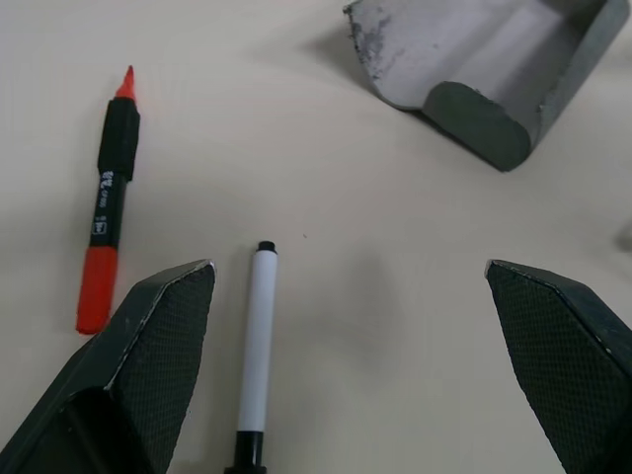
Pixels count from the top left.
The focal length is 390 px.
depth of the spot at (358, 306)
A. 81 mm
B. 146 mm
B. 146 mm
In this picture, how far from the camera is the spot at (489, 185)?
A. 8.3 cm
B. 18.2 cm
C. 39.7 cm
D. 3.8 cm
B. 18.2 cm
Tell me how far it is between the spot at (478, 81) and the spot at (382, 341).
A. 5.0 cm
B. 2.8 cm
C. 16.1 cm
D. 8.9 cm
C. 16.1 cm
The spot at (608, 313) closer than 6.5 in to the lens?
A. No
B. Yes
B. Yes
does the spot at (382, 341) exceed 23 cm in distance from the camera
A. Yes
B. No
B. No
